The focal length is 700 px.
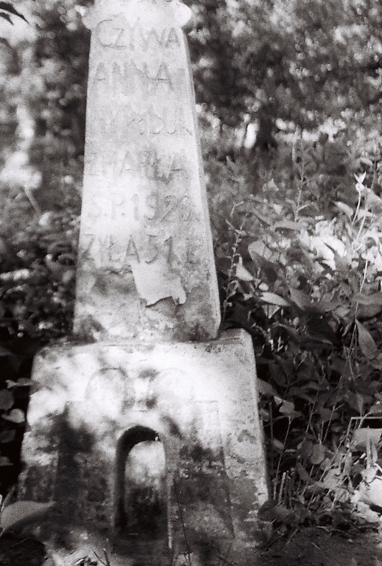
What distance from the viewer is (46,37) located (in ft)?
23.5

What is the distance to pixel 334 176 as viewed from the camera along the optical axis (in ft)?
17.3

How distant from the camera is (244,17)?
30.3ft

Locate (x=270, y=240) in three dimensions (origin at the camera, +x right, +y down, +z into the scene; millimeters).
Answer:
(339, -183, 3005)

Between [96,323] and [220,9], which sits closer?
[96,323]

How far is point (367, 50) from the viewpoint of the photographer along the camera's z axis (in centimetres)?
974

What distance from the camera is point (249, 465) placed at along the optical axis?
2.11m

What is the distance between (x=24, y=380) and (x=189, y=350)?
0.51 meters

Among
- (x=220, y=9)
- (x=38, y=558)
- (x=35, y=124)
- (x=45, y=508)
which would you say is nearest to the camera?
(x=45, y=508)

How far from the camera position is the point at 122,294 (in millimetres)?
2245

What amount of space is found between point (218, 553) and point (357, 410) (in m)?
0.71

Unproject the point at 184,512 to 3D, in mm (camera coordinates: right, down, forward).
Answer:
(-23, 657, 2092)

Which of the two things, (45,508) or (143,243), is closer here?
(45,508)

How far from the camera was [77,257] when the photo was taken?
7.67 feet

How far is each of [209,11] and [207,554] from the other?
814 centimetres

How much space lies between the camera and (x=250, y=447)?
2124 millimetres

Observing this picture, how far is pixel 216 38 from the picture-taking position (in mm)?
9034

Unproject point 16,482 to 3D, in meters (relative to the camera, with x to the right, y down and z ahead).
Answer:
(-0.60, 0.68, 2.43)

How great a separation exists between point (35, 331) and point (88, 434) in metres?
0.74

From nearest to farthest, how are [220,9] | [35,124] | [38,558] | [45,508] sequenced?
1. [45,508]
2. [38,558]
3. [35,124]
4. [220,9]

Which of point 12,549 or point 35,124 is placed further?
point 35,124

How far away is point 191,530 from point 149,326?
23.8 inches

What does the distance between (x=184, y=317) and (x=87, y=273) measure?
0.34 meters
